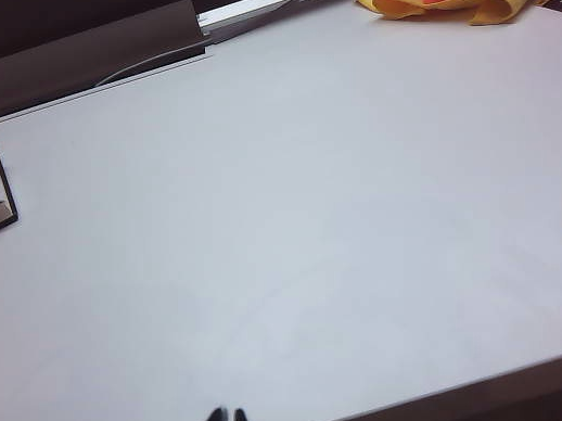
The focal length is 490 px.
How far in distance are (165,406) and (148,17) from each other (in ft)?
2.025

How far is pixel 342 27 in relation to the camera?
611 mm

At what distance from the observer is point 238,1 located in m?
0.748

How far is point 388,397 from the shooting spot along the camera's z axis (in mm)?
216

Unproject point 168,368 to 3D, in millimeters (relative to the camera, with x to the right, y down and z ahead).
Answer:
(-59, 83, 258)

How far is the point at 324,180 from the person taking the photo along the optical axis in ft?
1.184

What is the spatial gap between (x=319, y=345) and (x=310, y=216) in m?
0.107

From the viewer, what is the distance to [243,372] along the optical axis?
0.802ft

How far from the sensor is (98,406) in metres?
0.250

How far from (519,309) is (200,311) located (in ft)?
0.550

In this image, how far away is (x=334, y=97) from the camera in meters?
0.468

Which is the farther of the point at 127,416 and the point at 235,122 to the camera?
the point at 235,122

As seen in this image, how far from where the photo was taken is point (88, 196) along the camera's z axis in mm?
429

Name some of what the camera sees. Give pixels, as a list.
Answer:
- grey cable tray (80, 56)

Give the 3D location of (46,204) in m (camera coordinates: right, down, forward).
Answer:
(-0.209, -0.005, 0.437)

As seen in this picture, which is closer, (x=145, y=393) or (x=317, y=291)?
(x=145, y=393)

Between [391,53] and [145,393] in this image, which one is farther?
[391,53]

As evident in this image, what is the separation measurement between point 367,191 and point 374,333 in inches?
4.72
